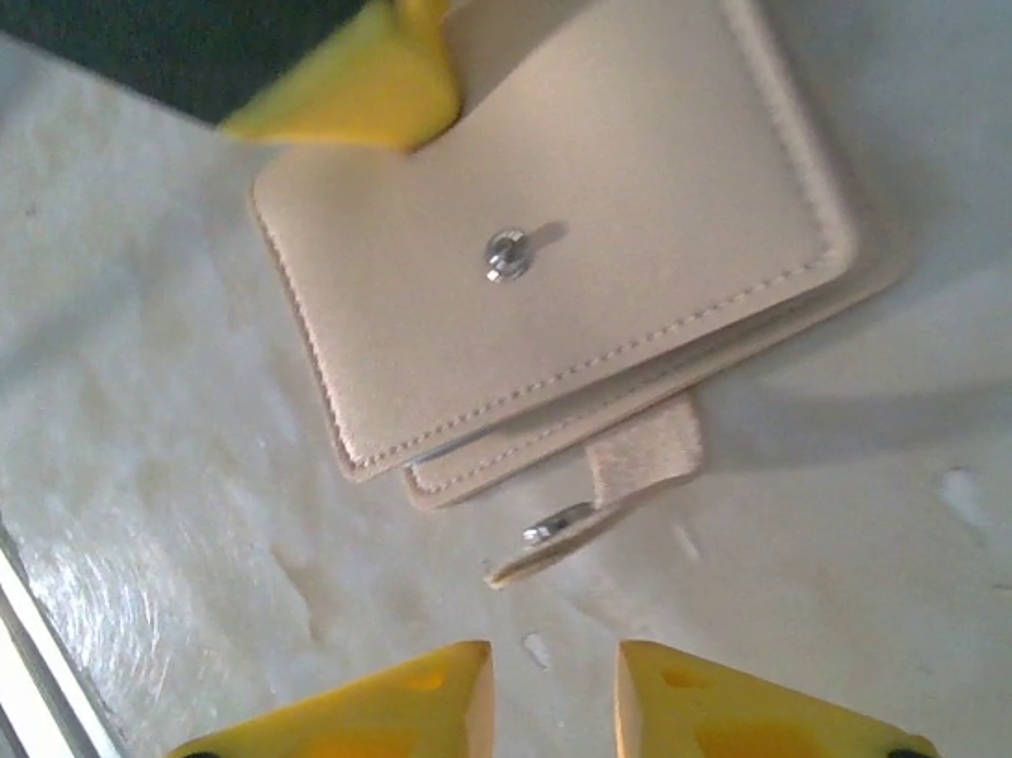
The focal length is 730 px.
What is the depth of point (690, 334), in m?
0.117
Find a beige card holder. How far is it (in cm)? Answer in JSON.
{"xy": [634, 214], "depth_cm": 11.9}
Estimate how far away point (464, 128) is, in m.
0.131
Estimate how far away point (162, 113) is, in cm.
19.8
